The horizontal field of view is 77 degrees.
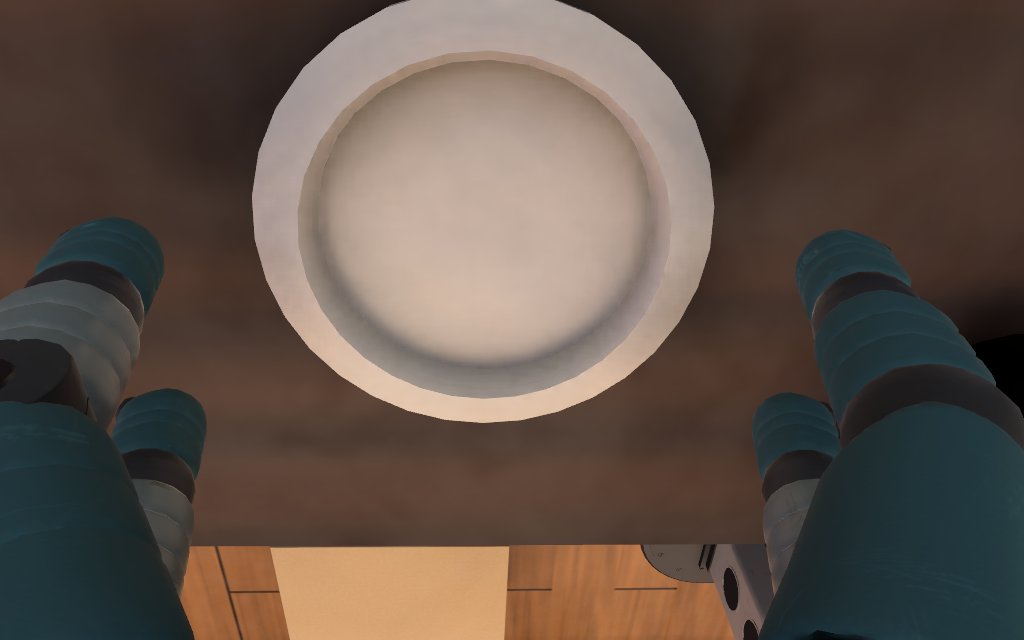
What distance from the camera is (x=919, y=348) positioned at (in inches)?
3.13

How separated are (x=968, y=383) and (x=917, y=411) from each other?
0.44 inches

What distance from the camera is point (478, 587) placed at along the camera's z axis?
3.354 ft

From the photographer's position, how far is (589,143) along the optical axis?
0.451 feet

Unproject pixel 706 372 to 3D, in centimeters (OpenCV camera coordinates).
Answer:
(5.4, 1.4, 17.6)

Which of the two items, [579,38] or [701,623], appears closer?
[579,38]

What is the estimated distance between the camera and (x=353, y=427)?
0.181m

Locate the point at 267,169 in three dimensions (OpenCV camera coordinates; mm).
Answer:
(-49, -30, 129)

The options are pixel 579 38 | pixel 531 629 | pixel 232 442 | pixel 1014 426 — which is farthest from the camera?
pixel 531 629

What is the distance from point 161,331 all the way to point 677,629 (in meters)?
1.597

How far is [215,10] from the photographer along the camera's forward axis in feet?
0.418

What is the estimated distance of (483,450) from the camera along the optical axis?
18.7cm

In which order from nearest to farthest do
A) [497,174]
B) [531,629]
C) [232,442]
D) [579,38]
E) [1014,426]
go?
[1014,426] < [579,38] < [497,174] < [232,442] < [531,629]

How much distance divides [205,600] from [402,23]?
1.572m

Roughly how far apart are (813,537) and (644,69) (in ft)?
0.307

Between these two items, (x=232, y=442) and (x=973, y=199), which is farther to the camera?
(x=232, y=442)

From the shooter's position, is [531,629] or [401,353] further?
[531,629]

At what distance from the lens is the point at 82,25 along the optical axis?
128 mm

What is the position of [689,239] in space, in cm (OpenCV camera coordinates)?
(3.9, -1.7, 13.9)

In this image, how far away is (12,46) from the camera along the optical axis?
12.9 cm

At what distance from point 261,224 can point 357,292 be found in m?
0.028

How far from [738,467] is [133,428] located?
160mm

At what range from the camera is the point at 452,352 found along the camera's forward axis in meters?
0.163
